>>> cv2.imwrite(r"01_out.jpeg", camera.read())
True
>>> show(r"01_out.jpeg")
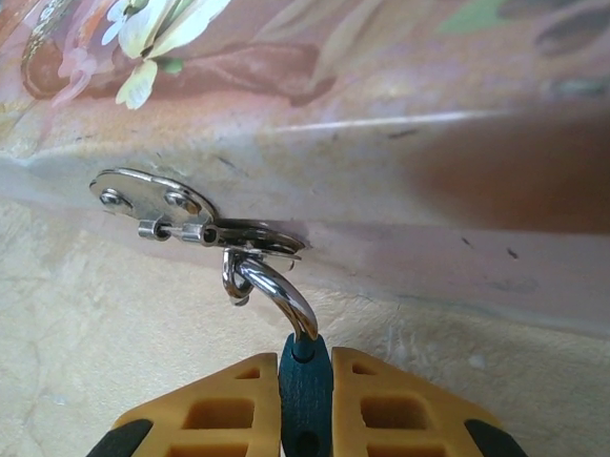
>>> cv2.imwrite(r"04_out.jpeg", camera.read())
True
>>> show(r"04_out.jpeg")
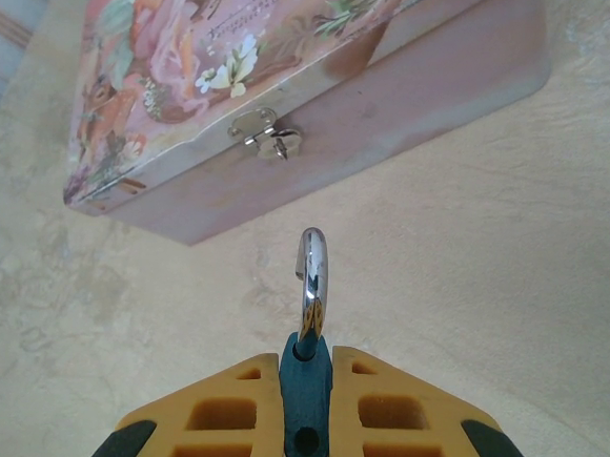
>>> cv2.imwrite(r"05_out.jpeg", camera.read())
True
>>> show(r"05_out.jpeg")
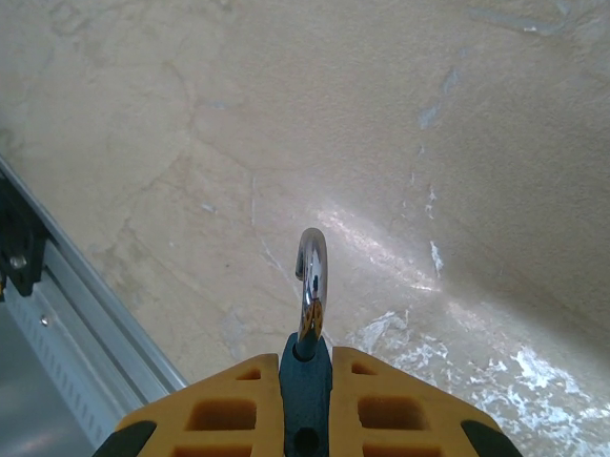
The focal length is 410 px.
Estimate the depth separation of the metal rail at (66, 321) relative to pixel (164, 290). 8 cm
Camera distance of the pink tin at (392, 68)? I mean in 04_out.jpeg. 16 cm
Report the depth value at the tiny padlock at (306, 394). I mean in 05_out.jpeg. 8 cm
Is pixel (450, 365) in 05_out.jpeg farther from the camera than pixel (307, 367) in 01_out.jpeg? yes
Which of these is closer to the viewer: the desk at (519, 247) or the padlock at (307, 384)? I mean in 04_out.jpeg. the padlock
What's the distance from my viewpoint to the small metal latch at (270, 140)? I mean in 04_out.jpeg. 18 cm
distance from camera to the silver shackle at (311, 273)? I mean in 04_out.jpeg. 8 cm
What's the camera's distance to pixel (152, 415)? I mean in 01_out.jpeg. 7 cm
